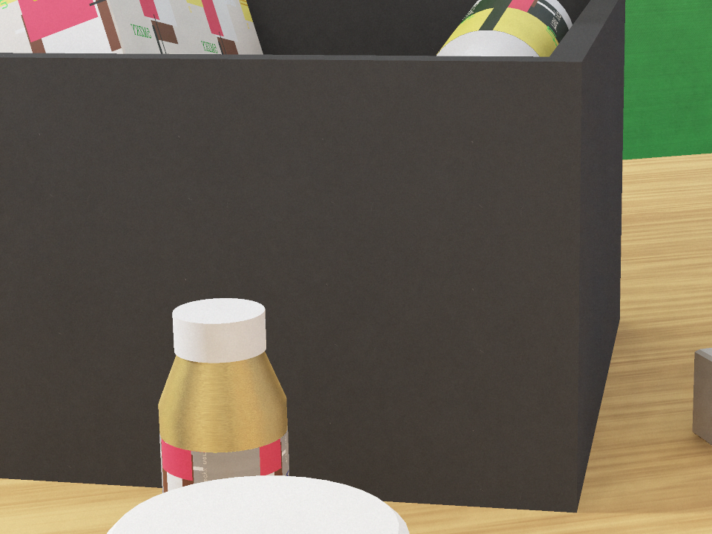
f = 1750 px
How far back from the lens is the bottle at (221, 397)? Roughly is fine. -> Estimated at 56 centimeters.
How far back from the lens is the point at (51, 185)? Roughly is fine. -> Estimated at 67 centimeters.
How far back from the lens is the point at (66, 420)? Roughly is fine. -> Estimated at 69 centimeters.
How far back from the lens is the point at (435, 358)? Roughly is fine. -> Estimated at 65 centimeters.
How far back from the lens is the point at (275, 472)? Roughly is fine. -> Estimated at 57 centimeters.
